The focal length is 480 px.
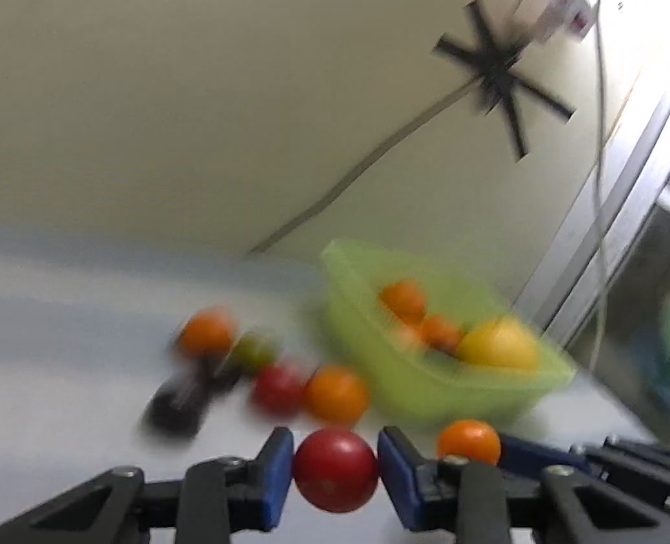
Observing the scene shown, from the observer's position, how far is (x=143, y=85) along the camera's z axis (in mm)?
340

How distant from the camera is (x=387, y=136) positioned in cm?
46.3

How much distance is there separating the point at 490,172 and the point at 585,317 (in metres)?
0.295

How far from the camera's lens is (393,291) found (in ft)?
1.318

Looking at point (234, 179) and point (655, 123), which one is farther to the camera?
point (655, 123)

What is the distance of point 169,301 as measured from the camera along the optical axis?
1.073 feet

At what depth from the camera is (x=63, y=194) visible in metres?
0.350

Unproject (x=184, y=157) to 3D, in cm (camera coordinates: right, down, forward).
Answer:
(-12.7, -9.9, 38.7)

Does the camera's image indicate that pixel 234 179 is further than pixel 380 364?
Yes

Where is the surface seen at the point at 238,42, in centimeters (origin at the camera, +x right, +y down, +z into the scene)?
(-7.8, -18.8, 35.5)

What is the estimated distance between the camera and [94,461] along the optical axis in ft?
0.592

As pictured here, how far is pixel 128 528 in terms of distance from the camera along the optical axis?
7.1 centimetres

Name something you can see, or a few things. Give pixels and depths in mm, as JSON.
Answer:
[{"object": "red tomato", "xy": [335, 469], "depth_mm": 123}]

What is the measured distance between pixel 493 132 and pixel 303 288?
284 millimetres

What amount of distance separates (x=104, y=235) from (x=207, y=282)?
0.106 metres

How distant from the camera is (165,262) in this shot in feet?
1.257

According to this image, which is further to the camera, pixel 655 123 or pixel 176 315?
pixel 655 123

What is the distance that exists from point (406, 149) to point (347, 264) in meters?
0.157
